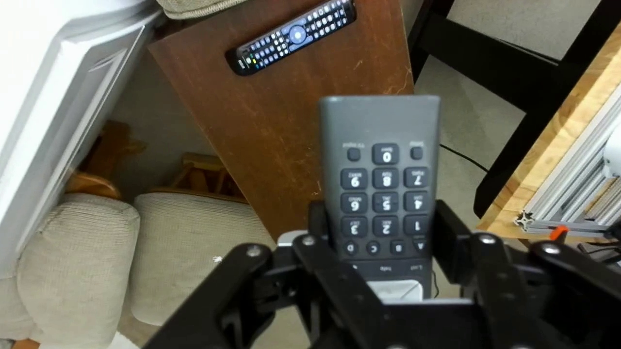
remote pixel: (380, 121)
